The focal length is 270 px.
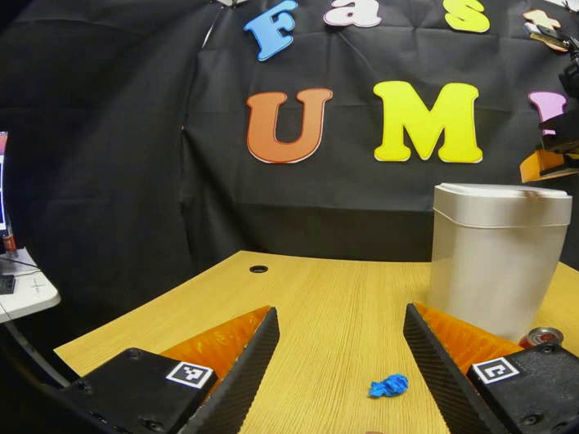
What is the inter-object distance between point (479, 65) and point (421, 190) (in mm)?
550

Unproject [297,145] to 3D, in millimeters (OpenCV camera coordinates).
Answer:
(19, -252, 792)

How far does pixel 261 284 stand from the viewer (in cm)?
63.0

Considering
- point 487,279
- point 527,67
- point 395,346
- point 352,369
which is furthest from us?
point 527,67

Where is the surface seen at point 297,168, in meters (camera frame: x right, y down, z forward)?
(0.021, -0.169, 0.799)

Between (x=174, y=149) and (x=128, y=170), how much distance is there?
202mm

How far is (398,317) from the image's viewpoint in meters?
0.434

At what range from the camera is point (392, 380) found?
0.249 metres

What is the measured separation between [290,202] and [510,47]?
1.014 meters

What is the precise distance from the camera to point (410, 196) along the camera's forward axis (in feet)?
2.242

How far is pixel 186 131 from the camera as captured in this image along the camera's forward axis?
2.842 ft

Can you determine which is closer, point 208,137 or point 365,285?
point 365,285

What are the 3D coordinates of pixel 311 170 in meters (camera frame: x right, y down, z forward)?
(0.064, -0.161, 0.784)

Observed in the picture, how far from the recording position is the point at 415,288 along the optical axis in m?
0.543

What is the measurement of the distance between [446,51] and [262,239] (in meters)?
0.961

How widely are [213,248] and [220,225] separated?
3.93 inches

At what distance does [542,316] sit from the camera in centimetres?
29.0

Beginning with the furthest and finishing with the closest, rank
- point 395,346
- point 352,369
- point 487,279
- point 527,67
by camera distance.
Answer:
point 527,67 → point 395,346 → point 352,369 → point 487,279

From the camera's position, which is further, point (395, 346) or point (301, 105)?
point (301, 105)

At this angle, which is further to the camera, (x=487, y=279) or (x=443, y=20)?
(x=443, y=20)

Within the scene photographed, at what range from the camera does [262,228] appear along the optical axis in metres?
0.860

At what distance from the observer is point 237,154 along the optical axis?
2.786 ft

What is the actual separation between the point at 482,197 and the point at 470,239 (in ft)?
0.206
